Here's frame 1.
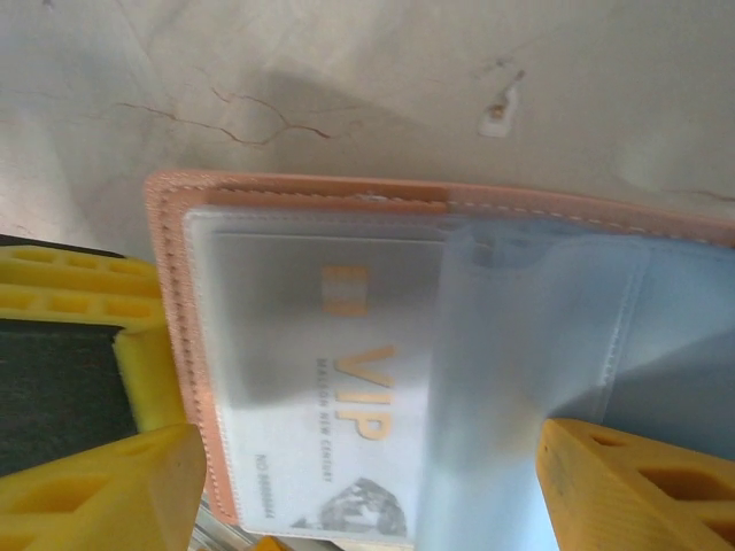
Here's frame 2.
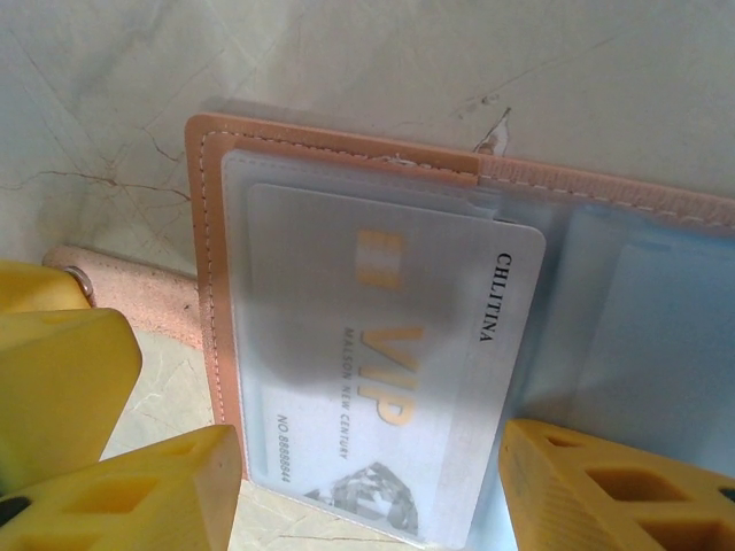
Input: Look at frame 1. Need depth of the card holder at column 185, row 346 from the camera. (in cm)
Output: 9.2 cm
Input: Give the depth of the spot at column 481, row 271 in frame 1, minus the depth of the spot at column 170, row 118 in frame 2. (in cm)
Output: -2.1 cm
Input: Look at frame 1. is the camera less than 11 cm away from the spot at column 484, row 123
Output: yes
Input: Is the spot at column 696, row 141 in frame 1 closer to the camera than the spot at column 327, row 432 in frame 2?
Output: yes
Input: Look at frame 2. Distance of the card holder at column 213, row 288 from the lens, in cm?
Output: 10.5 cm
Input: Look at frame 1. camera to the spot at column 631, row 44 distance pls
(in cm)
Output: 6.4 cm
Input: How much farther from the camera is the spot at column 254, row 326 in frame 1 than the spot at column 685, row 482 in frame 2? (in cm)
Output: 2.0 cm
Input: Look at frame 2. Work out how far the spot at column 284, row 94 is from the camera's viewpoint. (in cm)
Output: 8.3 cm
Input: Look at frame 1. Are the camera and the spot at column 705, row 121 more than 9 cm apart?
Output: no
